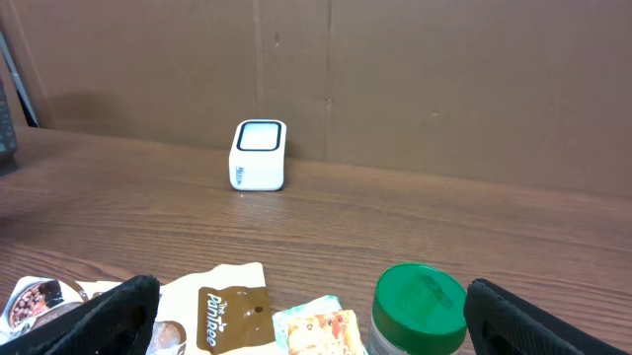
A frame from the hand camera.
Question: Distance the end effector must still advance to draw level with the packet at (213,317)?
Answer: 12.9 cm.

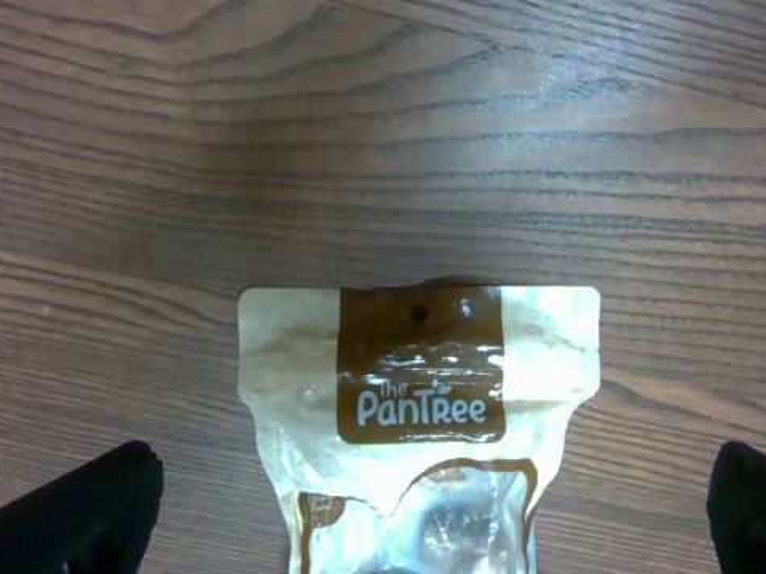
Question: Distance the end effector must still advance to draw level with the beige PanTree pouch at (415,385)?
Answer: 10.3 cm.

